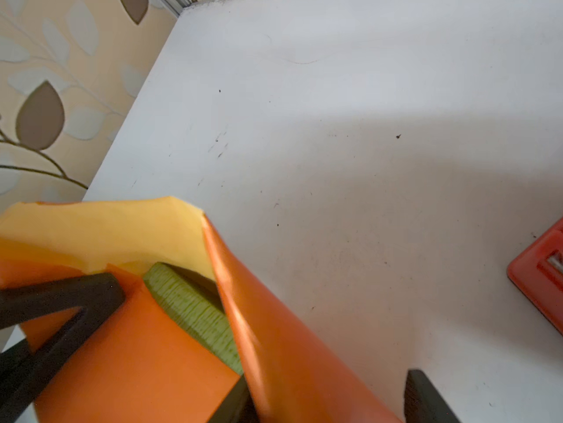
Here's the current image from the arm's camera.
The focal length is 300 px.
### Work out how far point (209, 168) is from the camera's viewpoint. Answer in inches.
Around 15.5 inches.

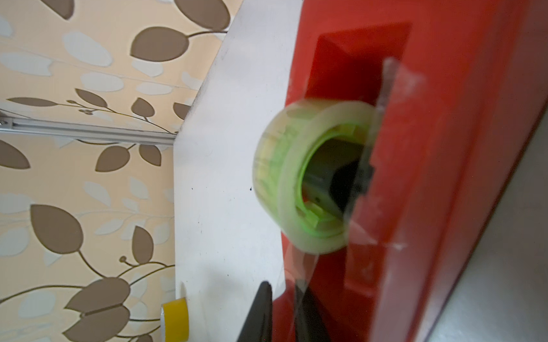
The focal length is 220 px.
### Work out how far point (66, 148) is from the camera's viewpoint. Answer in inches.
Around 25.6 inches.

